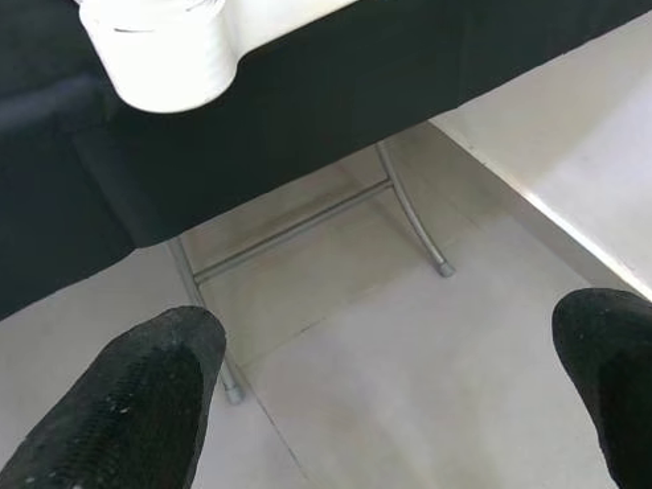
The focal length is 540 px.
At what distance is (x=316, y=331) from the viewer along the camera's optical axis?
993 millimetres

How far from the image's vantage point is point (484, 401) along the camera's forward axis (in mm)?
886

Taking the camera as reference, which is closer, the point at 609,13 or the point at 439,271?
the point at 609,13

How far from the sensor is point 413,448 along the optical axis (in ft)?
2.79

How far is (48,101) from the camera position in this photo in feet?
0.85

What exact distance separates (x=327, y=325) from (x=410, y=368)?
0.17m

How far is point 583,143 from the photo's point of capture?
0.89 m

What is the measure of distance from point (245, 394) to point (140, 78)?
752 mm

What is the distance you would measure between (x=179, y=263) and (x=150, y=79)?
0.70m

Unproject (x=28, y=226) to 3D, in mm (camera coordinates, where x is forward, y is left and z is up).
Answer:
(286, 155, 9)

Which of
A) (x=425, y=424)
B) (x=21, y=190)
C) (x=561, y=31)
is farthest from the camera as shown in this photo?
(x=425, y=424)

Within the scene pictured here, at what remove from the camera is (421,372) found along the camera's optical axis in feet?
3.04

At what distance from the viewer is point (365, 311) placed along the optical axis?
101.2 centimetres

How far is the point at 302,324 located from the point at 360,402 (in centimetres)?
18.7

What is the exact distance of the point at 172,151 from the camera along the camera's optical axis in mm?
297

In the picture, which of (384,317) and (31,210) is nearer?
(31,210)

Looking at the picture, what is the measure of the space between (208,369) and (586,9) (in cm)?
41.1

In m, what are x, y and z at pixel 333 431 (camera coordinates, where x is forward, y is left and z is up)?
(0.878, -0.013, -0.310)

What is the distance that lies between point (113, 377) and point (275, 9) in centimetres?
24.9

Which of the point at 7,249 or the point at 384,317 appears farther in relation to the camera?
the point at 384,317

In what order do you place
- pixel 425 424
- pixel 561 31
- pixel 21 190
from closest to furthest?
pixel 21 190 → pixel 561 31 → pixel 425 424

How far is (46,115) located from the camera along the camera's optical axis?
26.1 centimetres

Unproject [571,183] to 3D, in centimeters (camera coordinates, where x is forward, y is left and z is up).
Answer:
(95.7, -45.0, 11.2)
